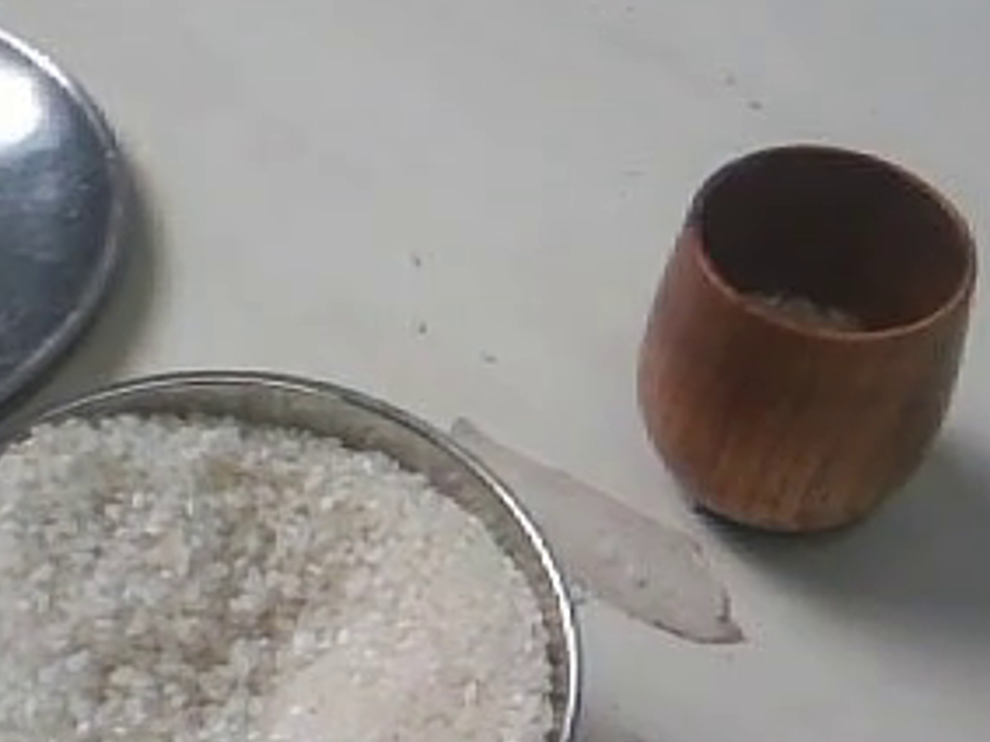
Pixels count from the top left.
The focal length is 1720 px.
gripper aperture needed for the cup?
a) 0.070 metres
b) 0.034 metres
a
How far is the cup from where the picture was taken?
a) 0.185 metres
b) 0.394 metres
b
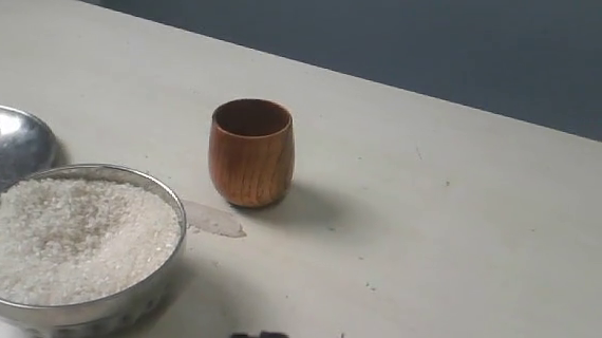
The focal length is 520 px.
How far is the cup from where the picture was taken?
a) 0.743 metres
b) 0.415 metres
b
